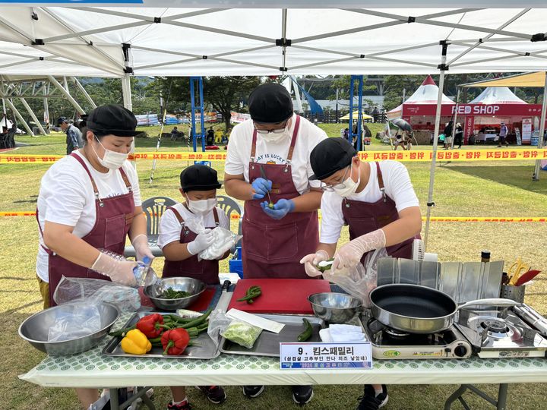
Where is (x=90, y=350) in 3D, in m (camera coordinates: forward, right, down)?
(1.69, -0.84, 0.67)

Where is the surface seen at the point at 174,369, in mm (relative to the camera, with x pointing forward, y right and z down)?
(1548, -418, 693)

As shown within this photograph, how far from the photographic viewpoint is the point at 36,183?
12.0 metres

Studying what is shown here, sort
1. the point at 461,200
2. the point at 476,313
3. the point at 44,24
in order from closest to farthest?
1. the point at 476,313
2. the point at 44,24
3. the point at 461,200

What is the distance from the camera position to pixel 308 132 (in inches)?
106

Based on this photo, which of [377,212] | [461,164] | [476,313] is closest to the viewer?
[476,313]

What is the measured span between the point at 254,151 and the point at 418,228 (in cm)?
126

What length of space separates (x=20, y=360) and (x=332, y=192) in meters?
3.13

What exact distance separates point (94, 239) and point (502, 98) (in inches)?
1184

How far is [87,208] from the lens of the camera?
2.09 metres

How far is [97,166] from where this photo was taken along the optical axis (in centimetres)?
217

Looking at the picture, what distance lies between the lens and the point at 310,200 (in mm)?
2629

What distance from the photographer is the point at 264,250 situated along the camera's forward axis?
2787mm

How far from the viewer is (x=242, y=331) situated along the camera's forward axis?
5.52ft

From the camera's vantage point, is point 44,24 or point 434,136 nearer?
point 44,24

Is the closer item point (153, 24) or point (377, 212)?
point (377, 212)

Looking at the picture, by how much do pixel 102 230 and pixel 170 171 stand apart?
40.9ft

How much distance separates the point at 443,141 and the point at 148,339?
25055mm

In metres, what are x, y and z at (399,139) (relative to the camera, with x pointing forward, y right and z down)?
(21.11, 7.22, -3.78)

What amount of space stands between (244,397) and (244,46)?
4095 mm

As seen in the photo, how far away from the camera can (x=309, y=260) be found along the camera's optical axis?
2.17 meters

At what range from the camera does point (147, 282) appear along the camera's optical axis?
7.22ft

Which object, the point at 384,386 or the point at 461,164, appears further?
the point at 461,164
